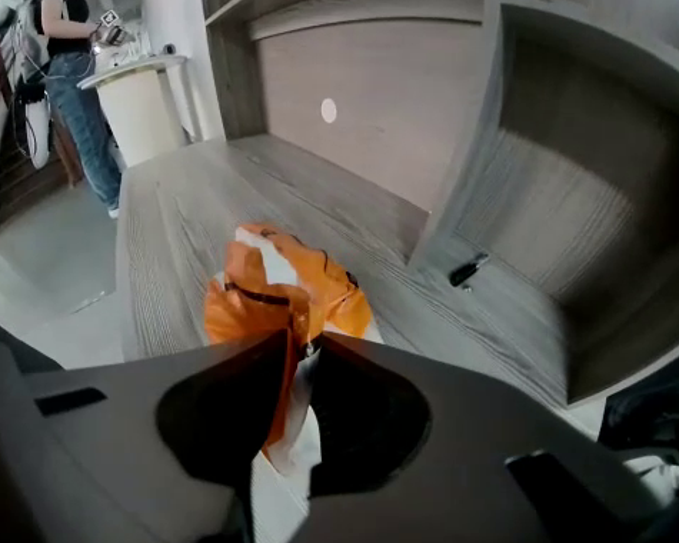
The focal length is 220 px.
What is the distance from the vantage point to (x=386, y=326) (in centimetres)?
22.2

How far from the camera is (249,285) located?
107 mm

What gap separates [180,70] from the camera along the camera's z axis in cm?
83.5

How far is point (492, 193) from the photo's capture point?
24.8 cm

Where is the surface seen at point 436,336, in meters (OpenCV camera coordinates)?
(0.099, 0.068, 0.219)

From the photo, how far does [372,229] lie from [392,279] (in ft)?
0.285

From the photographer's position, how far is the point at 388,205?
0.349 metres

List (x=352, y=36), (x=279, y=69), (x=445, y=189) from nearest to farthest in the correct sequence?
(x=445, y=189)
(x=352, y=36)
(x=279, y=69)

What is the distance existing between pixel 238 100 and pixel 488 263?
699 mm

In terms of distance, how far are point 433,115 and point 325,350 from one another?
31.8cm

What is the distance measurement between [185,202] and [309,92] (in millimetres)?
349

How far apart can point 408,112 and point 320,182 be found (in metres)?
0.195

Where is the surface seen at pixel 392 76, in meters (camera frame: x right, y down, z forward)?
(0.091, -0.280, 0.240)

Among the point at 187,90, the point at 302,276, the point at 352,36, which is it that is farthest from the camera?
the point at 187,90

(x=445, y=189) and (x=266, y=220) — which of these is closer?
(x=445, y=189)

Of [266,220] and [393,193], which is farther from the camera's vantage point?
[393,193]

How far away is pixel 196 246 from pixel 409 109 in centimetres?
37.1

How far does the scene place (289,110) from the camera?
0.435 metres

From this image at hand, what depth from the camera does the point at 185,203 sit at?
315 mm

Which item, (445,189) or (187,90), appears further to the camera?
(187,90)

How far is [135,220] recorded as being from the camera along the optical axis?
0.275 m

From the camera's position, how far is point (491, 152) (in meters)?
0.214

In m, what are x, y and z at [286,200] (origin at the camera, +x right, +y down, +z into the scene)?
(-0.087, -0.117, 0.337)
